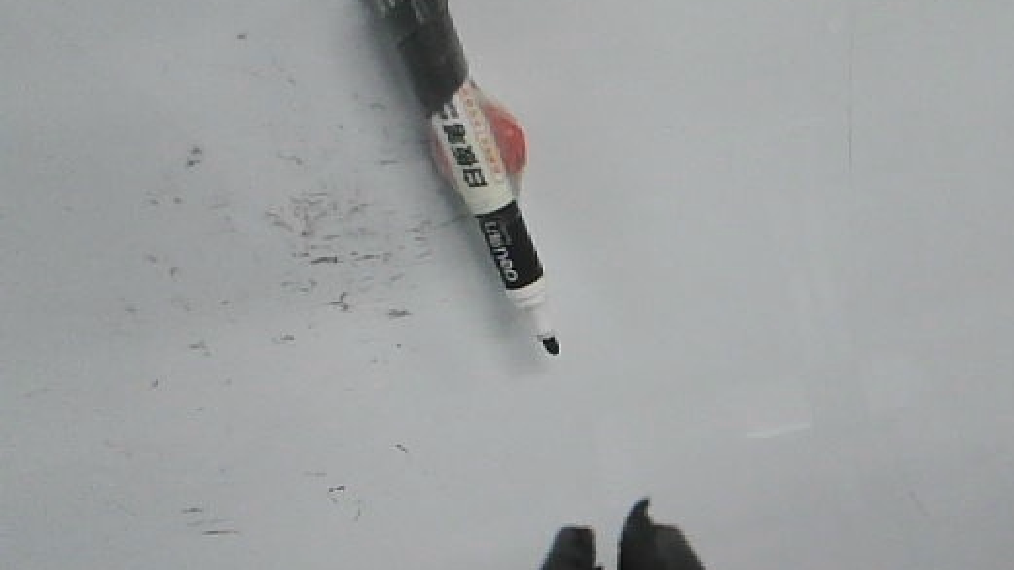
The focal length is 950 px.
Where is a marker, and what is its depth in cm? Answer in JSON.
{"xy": [460, 139], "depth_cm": 29.0}
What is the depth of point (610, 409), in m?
0.376
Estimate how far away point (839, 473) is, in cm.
41.2
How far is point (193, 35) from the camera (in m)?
0.287
